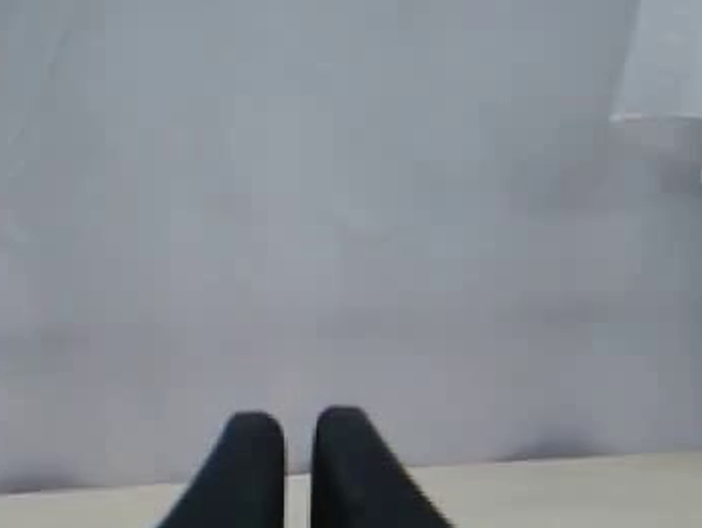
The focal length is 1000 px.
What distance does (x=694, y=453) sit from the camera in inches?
30.52

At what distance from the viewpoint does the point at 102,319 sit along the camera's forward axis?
0.68 meters

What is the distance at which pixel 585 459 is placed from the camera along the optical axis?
2.493ft

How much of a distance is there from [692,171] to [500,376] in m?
0.20

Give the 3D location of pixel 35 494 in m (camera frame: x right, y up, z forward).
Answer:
(-0.225, -0.164, 0.700)

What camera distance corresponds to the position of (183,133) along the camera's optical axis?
0.66 m

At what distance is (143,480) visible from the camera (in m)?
0.72

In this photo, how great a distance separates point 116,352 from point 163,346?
3.3 centimetres

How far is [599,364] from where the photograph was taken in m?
0.75

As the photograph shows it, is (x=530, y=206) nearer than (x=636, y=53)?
No

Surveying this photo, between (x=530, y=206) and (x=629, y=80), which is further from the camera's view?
(x=530, y=206)

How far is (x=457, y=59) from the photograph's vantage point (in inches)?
26.61

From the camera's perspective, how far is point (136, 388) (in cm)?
70.0

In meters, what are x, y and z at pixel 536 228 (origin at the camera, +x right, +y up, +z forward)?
(0.130, 0.025, 0.718)

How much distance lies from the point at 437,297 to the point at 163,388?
205mm

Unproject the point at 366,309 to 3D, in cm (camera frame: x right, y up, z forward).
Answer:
(1.1, -3.2, 71.2)

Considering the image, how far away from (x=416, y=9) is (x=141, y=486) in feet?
1.26

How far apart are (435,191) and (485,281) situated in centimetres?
7.6

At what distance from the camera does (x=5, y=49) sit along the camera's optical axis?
62.6 cm

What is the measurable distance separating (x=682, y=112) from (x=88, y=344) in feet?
1.38
